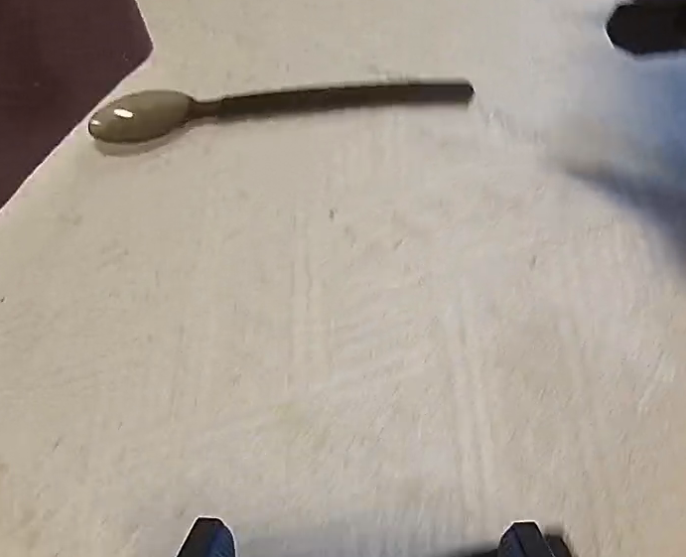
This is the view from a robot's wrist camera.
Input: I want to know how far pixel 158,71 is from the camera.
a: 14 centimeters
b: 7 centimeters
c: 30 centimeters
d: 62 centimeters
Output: c
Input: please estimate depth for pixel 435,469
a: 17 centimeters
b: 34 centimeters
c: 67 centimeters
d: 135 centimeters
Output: a
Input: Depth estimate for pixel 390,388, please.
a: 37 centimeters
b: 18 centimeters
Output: b
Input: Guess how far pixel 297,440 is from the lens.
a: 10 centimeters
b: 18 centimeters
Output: b
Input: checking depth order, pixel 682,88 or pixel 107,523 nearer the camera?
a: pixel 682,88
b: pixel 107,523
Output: b
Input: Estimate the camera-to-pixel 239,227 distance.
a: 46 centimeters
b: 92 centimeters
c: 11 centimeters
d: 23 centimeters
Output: d
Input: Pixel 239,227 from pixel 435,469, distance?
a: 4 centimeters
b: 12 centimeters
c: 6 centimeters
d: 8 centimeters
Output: b
